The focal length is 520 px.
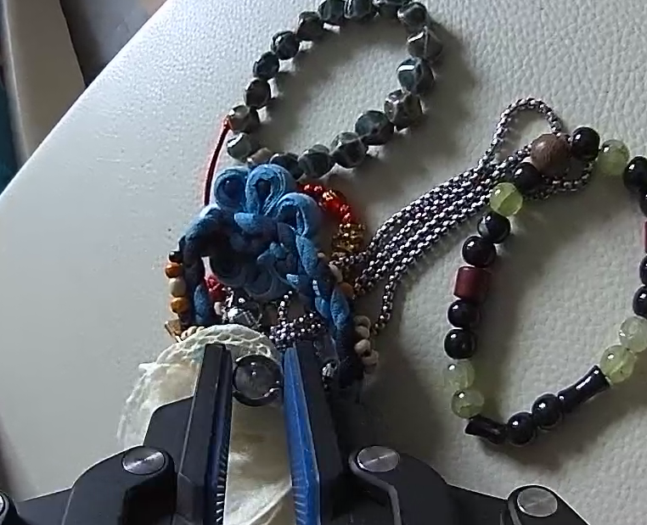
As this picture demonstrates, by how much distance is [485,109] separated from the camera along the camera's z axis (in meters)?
0.129

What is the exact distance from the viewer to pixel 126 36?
3.074 feet

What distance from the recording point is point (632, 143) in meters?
0.109

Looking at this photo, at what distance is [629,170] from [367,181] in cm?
7.1

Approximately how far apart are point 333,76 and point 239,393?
0.317 ft

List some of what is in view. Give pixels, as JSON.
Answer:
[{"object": "steel chain", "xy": [424, 230]}, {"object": "black-and-green bead bracelet", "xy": [559, 289]}, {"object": "grey-green bead bracelet", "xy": [339, 77]}]

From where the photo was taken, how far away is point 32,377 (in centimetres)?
20.3

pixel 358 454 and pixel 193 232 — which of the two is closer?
pixel 358 454

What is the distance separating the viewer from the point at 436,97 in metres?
0.136

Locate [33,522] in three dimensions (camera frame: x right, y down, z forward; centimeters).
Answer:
(-4.2, 4.1, 6.3)

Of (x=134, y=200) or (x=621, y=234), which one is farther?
(x=134, y=200)

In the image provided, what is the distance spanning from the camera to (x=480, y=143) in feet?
0.423

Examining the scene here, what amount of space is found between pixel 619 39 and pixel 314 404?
0.116 meters

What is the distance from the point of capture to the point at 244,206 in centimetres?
14.4

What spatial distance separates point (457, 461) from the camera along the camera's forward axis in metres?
0.120

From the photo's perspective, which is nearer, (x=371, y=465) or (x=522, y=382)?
(x=371, y=465)

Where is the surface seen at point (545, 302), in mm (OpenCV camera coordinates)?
(53, 10, 116)

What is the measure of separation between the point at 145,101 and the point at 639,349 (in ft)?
0.621
